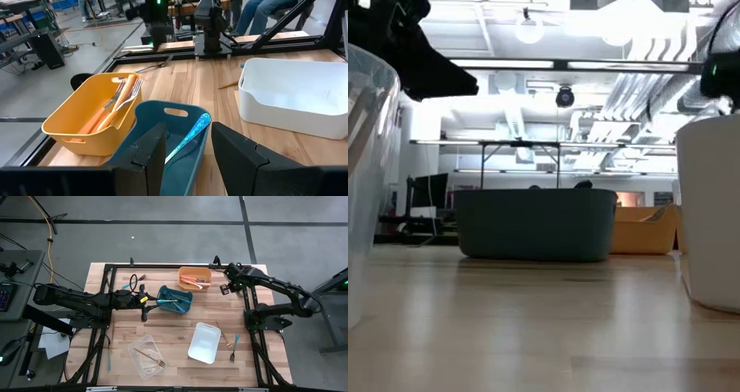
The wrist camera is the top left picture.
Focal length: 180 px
(1) Is the teal bin near 163,117 inside 50 cm of the manipulator's finger tips? Return a boolean.
Solution: true
